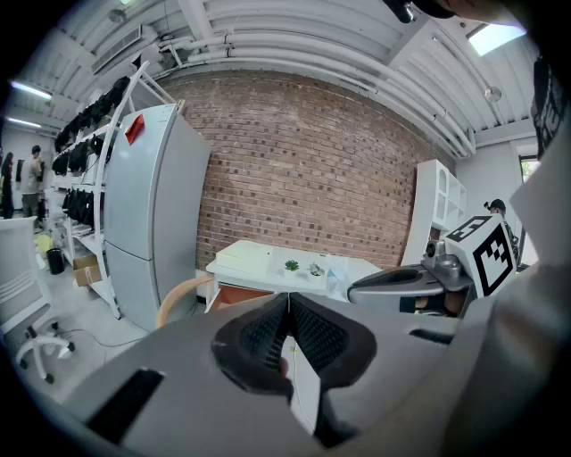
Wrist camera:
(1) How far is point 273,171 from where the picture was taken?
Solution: 44.2 in
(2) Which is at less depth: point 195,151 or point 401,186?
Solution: point 195,151
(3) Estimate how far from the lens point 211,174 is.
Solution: 42.6 in
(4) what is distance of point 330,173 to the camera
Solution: 45.8 in
